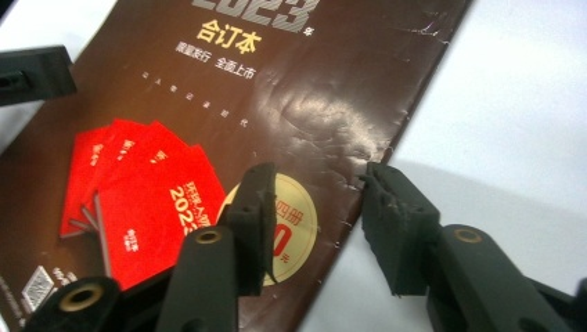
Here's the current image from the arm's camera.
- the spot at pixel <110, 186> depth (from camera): 5.7 inches
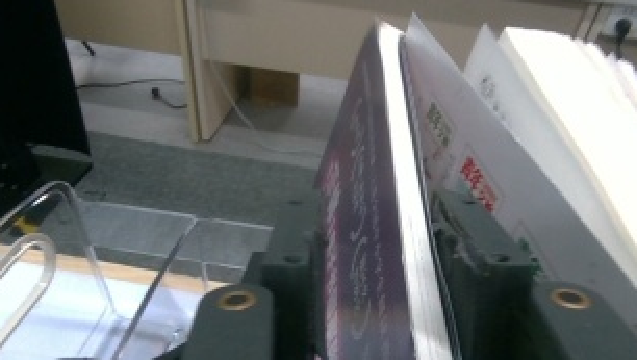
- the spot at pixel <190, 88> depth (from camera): 62.8 inches
